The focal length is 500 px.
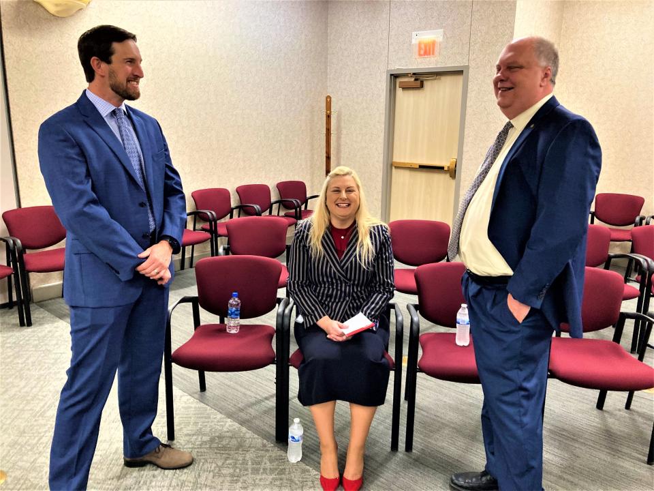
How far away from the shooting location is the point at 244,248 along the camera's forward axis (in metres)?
3.98

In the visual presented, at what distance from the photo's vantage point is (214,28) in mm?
5422

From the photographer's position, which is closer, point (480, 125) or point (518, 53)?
point (518, 53)

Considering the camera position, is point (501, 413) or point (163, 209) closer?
point (501, 413)

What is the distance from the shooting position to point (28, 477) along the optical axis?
213 cm

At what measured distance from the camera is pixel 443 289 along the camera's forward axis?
2.67 m

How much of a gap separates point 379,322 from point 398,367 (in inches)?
8.7

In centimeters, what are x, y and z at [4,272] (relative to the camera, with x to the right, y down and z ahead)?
(-232, 19, 361)

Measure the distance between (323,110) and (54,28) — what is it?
3.53 metres

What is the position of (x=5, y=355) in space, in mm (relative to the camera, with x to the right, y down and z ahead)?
(-2105, 720, 3287)

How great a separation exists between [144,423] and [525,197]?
70.2 inches

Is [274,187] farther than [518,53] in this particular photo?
Yes

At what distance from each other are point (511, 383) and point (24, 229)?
3.86m

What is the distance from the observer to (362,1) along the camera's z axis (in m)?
6.32

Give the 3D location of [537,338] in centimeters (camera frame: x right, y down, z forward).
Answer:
(72, 32, 172)

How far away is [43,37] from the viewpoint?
4.15 m

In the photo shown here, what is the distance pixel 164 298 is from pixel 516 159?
1.48m

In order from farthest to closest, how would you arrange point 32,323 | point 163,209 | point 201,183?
point 201,183 > point 32,323 > point 163,209

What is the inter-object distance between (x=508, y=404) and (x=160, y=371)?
1.45 meters

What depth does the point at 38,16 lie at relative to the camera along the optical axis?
13.4ft

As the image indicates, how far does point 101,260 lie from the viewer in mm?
1849

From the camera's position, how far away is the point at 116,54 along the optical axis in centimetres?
186

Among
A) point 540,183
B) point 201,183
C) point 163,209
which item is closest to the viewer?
point 540,183
